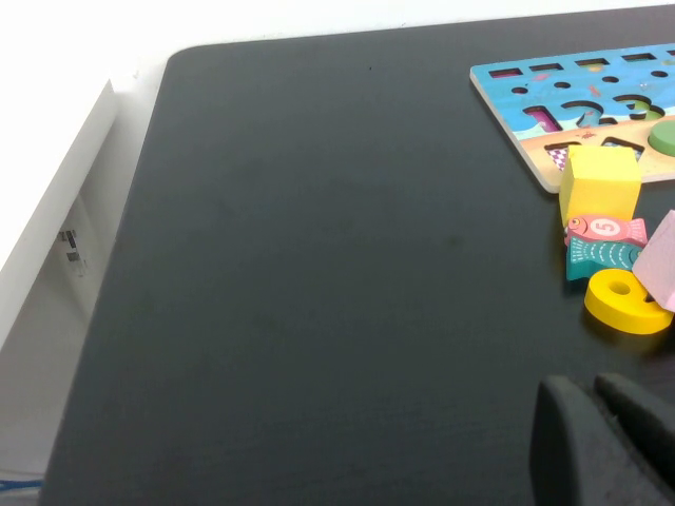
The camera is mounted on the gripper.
1. How much distance separates the camera from the surface at (529,228)? Reply in plain English.
About 15.1 inches from the camera.
2. Give me the range from the camera to the surface at (121,186). Reply in plain English.
27.7 inches.
3. Less than 9 inches between the lens and the surface at (653,239)? Yes or no?
No
4. Give the depth of the surface at (156,424) relative to the camera. Reply in plain English.
Approximately 11.1 inches.
5. Please report how much more distance separates the camera from the surface at (215,122) than from the surface at (341,490). Reply in plain English.
It's 9.9 inches deeper.
